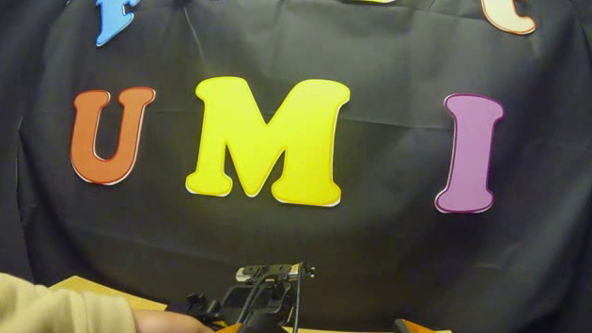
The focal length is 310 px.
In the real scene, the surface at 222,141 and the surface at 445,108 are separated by 0.52 m, point to point.
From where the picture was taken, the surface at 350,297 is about 0.64 m away.
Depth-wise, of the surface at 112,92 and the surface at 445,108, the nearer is the surface at 445,108.
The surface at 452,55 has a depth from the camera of 0.62 m.
